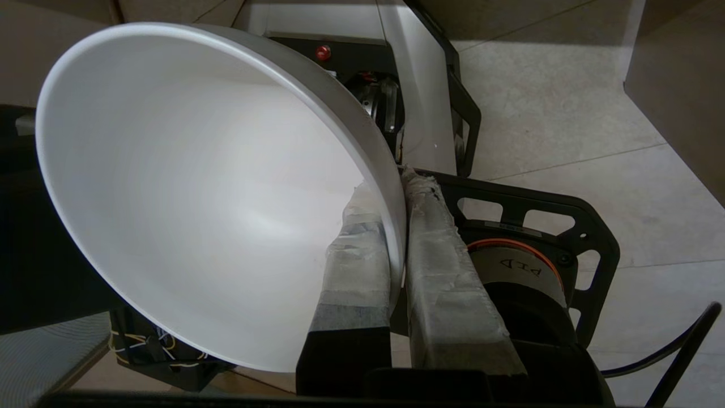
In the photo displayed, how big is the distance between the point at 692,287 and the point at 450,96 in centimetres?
86.7

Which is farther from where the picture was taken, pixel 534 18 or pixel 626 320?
pixel 626 320

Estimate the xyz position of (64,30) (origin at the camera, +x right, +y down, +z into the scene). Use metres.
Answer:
(-0.755, -0.445, 0.911)

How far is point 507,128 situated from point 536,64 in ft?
0.504

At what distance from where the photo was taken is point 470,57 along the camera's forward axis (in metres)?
0.819

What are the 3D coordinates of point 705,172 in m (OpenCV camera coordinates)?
(0.386, -0.039, 0.406)

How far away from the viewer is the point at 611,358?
1.157 m

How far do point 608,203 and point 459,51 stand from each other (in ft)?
1.729

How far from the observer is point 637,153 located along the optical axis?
820 millimetres

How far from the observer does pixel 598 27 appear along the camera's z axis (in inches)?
28.28

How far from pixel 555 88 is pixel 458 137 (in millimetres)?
286

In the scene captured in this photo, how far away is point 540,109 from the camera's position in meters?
0.834

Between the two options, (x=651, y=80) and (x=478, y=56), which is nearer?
(x=651, y=80)

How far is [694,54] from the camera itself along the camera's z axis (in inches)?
18.02

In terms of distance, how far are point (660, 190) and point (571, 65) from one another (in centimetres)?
37.6

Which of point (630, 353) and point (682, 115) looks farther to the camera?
point (630, 353)

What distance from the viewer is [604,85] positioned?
2.523 ft

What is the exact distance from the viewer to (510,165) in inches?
36.46

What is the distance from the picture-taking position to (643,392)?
1.176 metres

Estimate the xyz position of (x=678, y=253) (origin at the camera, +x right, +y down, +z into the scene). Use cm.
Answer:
(79.9, 11.8, 91.2)

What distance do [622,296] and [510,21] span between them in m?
0.820

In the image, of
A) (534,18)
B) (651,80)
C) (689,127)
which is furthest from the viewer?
(534,18)

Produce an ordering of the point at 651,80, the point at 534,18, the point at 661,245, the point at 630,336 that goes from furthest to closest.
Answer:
the point at 630,336
the point at 661,245
the point at 534,18
the point at 651,80
